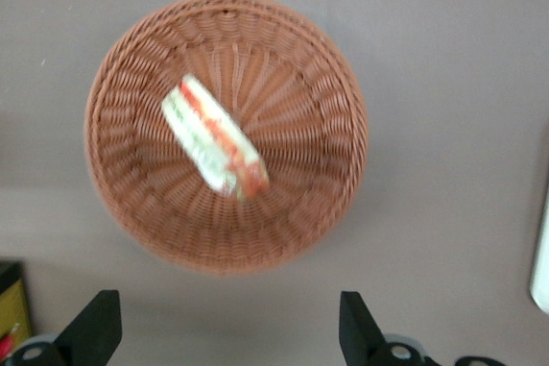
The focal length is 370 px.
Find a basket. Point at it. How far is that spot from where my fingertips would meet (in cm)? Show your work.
Where the fingertips would meet: pixel (233, 296), depth ≈ 16.3 cm
Basket: pixel (275, 73), depth ≈ 40.9 cm
Ahead = object depth - fingertip depth = 40.9 - 16.3 = 24.6 cm
Right of the fingertips ≈ 2.9 cm
Down from the fingertips ≈ -16.6 cm
Distance = √(ahead² + right² + down²) = √(24.6² + 2.9² + (-16.6)²) = 29.8 cm
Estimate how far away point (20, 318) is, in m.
0.475
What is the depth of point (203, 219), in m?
0.452
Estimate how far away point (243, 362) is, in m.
0.517
